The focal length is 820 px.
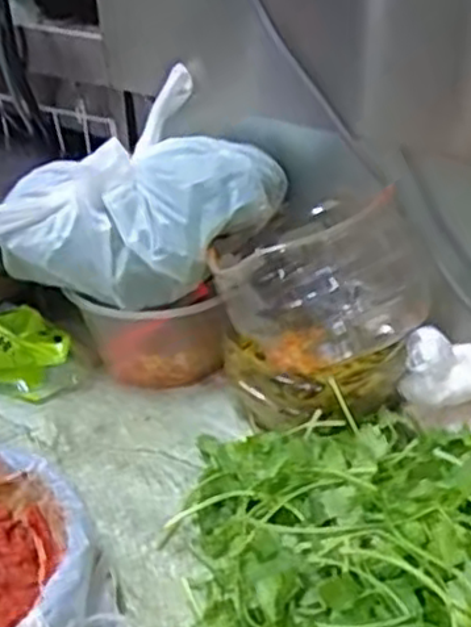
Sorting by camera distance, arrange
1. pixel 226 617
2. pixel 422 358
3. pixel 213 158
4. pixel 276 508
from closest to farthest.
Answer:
pixel 226 617
pixel 276 508
pixel 422 358
pixel 213 158

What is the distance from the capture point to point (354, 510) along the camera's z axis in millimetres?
509

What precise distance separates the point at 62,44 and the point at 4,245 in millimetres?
238

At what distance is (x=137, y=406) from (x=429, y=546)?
1.000ft

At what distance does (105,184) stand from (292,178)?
0.523 ft

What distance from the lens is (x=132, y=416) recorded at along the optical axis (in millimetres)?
683

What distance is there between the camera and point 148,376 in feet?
2.350

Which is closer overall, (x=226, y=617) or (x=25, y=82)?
(x=226, y=617)

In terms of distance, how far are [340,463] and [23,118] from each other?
0.570 m

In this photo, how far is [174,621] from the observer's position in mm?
506

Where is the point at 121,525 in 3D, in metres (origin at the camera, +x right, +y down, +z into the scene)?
(-0.083, 0.154, 0.586)

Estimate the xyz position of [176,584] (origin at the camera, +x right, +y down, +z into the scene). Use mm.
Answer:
(-38, 179, 528)

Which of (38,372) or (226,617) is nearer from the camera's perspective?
(226,617)

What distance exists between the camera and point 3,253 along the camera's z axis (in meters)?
0.707

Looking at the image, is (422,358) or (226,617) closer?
(226,617)

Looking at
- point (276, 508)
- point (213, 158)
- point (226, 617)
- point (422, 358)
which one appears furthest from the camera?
point (213, 158)

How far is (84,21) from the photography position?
801 mm

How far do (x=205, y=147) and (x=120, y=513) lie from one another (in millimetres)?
303

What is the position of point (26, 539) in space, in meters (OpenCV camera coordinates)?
(-0.140, 0.152, 0.538)

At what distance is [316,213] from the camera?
686 mm

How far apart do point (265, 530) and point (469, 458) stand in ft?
0.489

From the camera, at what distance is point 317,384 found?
60.1 cm

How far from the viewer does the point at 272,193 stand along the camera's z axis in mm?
683
